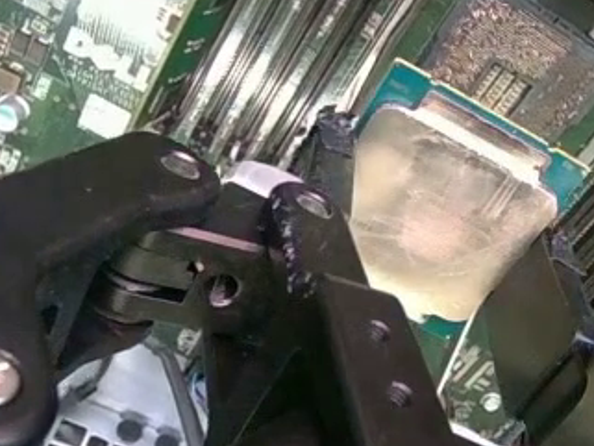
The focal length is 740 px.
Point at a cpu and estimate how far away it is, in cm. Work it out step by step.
Pixel: (452, 197)
Endpoints: (354, 157), (520, 254)
Size in pixels = √((520 − 354)² + (254 − 157)²) = 192 px
Actual size ≈ 4.0 cm
Depth = focal length × actual size ÷ size in pixels = 740 × 4.0 ÷ 192 = 15.4 cm
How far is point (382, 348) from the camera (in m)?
0.08
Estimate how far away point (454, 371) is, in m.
0.28
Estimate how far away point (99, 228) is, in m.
0.09
